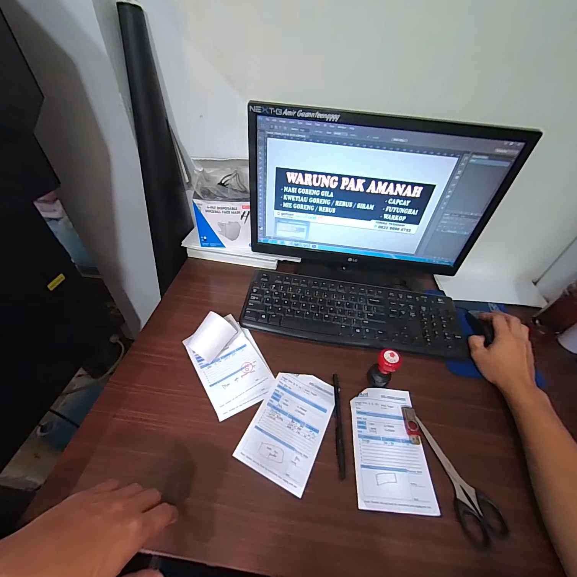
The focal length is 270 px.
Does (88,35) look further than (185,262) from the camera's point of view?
No

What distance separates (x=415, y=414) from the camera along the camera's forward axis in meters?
0.425

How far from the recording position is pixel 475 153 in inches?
16.38

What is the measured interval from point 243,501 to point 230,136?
0.632 m

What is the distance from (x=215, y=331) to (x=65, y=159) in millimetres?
556

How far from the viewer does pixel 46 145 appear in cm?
58.7

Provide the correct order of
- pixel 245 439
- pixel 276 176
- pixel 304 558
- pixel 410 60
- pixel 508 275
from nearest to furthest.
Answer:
pixel 304 558
pixel 245 439
pixel 276 176
pixel 410 60
pixel 508 275

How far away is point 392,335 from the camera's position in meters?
0.519

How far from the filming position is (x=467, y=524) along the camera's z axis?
1.115 feet

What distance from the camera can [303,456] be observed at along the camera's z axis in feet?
1.249

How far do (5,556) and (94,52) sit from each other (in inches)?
24.61

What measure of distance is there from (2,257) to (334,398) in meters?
0.585

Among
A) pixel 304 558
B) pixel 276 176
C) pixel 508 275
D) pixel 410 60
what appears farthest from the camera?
pixel 508 275

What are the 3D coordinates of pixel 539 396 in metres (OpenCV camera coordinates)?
(0.401, 0.172, 0.425)

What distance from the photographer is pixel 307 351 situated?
0.487 meters

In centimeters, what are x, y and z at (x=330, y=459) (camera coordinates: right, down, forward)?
(6.0, 24.4, 38.0)

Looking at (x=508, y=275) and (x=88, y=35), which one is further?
(x=508, y=275)

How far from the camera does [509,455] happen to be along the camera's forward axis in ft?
1.320

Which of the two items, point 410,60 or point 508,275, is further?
point 508,275

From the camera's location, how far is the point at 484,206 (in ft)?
1.528

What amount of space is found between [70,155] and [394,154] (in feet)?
2.324

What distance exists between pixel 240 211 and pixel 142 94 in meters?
0.259

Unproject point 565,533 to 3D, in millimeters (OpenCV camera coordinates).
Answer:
(331, 293, 318)
